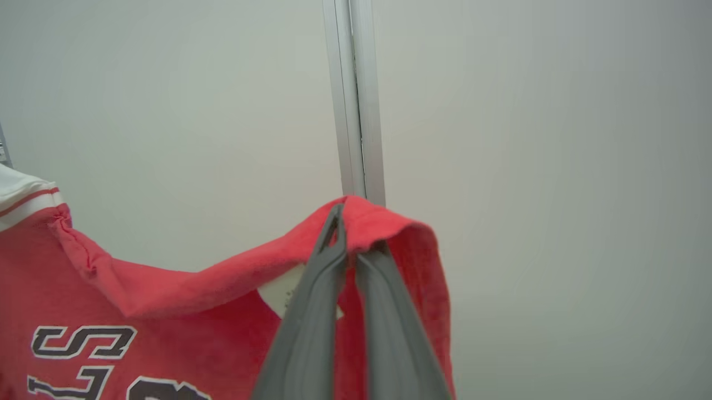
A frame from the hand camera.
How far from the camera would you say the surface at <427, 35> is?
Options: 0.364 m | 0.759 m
0.364 m

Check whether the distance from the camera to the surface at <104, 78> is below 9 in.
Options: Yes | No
No

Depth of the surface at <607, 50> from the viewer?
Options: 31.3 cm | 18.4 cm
31.3 cm

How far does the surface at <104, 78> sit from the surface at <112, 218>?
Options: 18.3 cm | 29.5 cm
29.5 cm

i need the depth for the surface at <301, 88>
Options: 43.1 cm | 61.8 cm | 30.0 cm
43.1 cm

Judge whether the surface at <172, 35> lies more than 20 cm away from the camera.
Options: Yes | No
Yes

